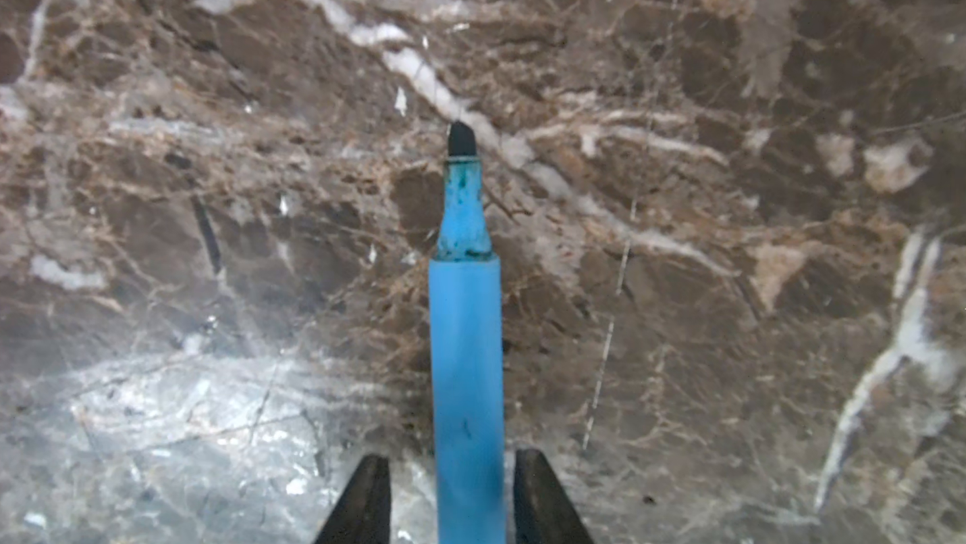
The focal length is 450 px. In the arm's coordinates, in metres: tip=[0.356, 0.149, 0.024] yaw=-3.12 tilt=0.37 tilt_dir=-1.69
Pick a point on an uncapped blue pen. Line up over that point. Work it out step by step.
Uncapped blue pen: pixel (464, 342)
Where the gripper would land: (453, 479)
Error right in the image ≈ 0.002 m
Error up in the image ≈ 0.028 m
Image right, in the arm's axes = (cos(yaw), sin(yaw)) = (cos(-3.12), sin(-3.12)) = (-1.000, -0.022)
Image up, in the arm's axes = (-sin(yaw), cos(yaw)) = (0.022, -1.000)
Move = error right · image right + error up · image up = 0.002 · (-1.000, -0.022) + 0.028 · (0.022, -1.000) = (-0.001, -0.028) m
Goal = tip + move = (0.356, 0.149) + (-0.001, -0.028) = (0.355, 0.121) m
Distance to move = √((-0.001)² + (-0.028)²) = 0.028 m
Lined up already (within 0.02 m)? 0.028 ≥ 0.02, so no
